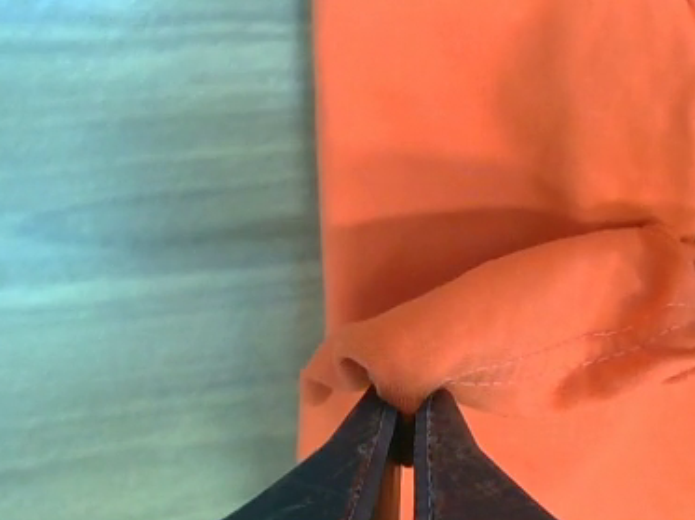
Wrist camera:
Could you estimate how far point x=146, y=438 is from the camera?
8.0 in.
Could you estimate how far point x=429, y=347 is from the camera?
5.8 in.
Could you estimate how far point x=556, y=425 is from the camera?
8.0 in.
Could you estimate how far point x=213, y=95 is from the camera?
6.6 in.
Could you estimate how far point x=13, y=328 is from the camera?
7.3 in.
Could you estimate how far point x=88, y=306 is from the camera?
7.3 in.
